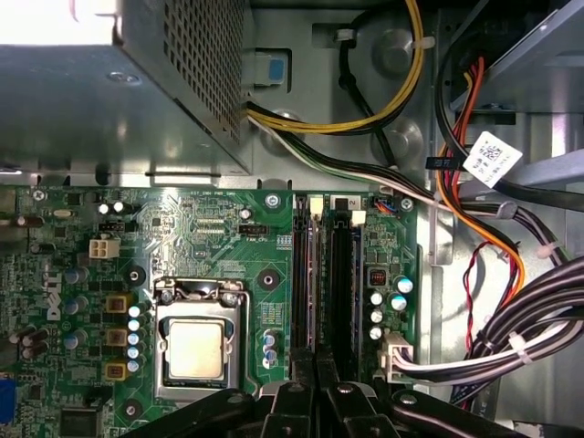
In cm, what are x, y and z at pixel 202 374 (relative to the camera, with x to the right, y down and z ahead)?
(-4.7, 8.1, 19.3)

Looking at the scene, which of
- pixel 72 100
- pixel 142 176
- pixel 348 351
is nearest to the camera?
pixel 72 100

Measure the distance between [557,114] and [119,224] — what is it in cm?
25.0

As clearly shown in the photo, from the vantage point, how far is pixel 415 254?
0.20 meters

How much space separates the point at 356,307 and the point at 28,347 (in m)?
0.17

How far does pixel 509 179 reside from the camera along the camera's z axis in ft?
0.41

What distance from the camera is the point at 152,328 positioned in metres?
0.20

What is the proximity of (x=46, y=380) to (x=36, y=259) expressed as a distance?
0.222 feet

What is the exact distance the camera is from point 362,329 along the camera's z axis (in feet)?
0.61

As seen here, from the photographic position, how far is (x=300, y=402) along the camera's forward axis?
100 mm

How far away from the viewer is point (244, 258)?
0.20 m

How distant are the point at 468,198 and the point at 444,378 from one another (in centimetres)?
8.0

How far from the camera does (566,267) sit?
133mm

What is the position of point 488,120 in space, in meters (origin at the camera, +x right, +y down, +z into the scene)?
(0.110, -0.057, 0.200)

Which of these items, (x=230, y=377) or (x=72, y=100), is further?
(x=230, y=377)

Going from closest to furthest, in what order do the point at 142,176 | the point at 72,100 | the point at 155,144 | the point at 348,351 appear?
the point at 72,100
the point at 155,144
the point at 348,351
the point at 142,176

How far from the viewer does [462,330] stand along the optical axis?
8.04 inches

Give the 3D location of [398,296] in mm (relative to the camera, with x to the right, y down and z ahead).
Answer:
(56, 38, 188)

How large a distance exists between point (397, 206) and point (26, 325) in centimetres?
21.7

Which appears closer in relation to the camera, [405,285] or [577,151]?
[577,151]

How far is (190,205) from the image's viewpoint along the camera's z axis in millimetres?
200

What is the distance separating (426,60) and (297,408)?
0.19 metres

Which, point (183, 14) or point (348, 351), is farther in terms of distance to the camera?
point (348, 351)
